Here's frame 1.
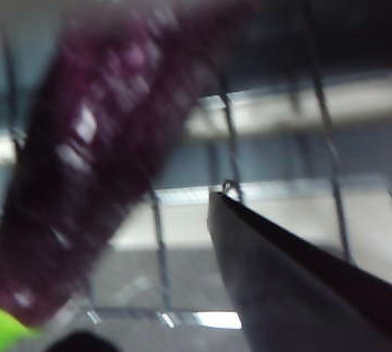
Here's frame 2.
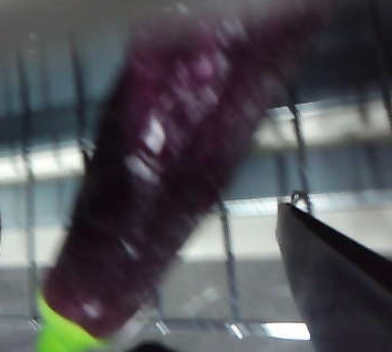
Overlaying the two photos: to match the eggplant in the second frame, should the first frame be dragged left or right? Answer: right
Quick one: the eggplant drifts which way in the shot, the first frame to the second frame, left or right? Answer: right
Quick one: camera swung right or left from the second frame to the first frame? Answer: right
